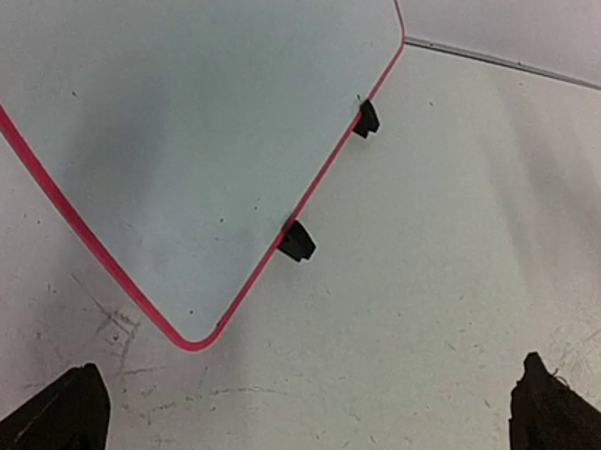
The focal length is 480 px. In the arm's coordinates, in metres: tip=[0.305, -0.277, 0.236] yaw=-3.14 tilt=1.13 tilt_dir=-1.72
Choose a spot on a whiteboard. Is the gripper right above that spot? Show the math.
Whiteboard: at (160, 0)
Spot straight below the gripper: (206, 446)
Offset right in the image ≈ -0.069 m
Offset up in the image ≈ 0.204 m
Image right, in the arm's axes = (cos(yaw), sin(yaw)) = (cos(-3.14), sin(-3.14)) = (-1.000, -0.002)
Image up, in the arm's axes = (-sin(yaw), cos(yaw)) = (0.002, -1.000)
Move = offset right · image right + offset up · image up = -0.069 · (-1.000, -0.002) + 0.204 · (0.002, -1.000) = (0.069, -0.204) m
New position = tip + move = (0.305, -0.277) + (0.069, -0.204) = (0.374, -0.481) m
Distance to move = √(0.069² + (-0.204)²) = 0.215 m
Lined up (within 0.02 m)? 0.215 ≥ 0.02, so no
